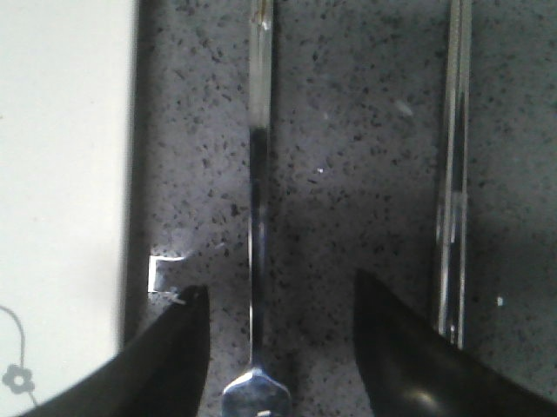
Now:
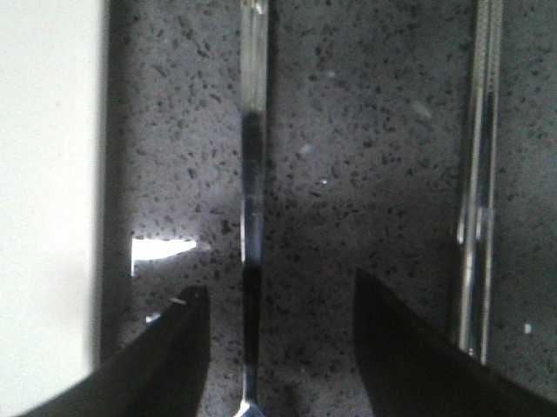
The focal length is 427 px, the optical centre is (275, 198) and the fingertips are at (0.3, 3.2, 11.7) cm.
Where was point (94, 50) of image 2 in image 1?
[125, 56]
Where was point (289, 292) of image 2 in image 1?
[289, 268]
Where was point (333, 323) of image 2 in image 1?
[329, 296]
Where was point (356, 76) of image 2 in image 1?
[347, 79]
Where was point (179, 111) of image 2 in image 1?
[195, 109]
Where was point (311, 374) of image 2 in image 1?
[309, 343]
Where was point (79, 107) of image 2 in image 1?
[111, 105]
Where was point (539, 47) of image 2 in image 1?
[503, 54]
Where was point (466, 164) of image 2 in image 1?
[443, 155]
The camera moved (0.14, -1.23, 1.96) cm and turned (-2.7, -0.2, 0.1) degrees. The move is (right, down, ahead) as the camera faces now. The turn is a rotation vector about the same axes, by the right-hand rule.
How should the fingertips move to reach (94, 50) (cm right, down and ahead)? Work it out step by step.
In image 1: (125, 56)
Lens distortion: small
Without the rotation = (125, 56) rotated by (2.7, 0.2, -0.1) degrees = (124, 34)
Disparity in x = 124 - 94 = 30 px
Pixels from centre = 124 - 275 = -151 px
Depth = (focal length * move right - pixels from centre * move ahead) / disparity = (427 * 0.14 - (-151) * 1.96) / 30 = (59.78 - (-295.96)) / 30 = 355.74 / 30 = 11.9 cm
Right of the camera = (x - centre x) * depth / focal length = (94 - 275) * 11.9 / 427 = -5.0 cm
Down from the camera = (y - centre y) * depth / focal length = (50 - 198) * 11.9 / 427 = -4.1 cm
From the fingertips = (right, down, depth) - fingertips = (-5.0, -4.1, 11.9) - (0.3, 3.2, 11.7) = (-5.3, -7.3, 0.2) cm
Between the fingers? no
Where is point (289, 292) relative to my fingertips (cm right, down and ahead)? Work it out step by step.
In image 1: (289, 268)
Lens distortion: small
Without the rotation = (289, 268) rotated by (2.7, 0.2, -0.1) degrees = (290, 247)
Disparity in y = 247 - 292 = -45 px
Pixels from centre = 247 - 198 = 49 px
Depth = (focal length * move down - pixels from centre * move ahead) / disparity = (427 * (-1.23) - 49 * 1.96) / (-45) = (-525.21 - 96.04) / (-45) = -621.25 / (-45) = 13.8 cm
Right of the camera = (x - centre x) * depth / focal length = (289 - 275) * 13.8 / 427 = 0.5 cm
Down from the camera = (y - centre y) * depth / focal length = (292 - 198) * 13.8 / 427 = 3.0 cm
From the fingertips = (right, down, depth) - fingertips = (0.5, 3.0, 13.8) - (0.3, 3.2, 11.7) = (0.2, -0.2, 2.1) cm
Between the fingers? no
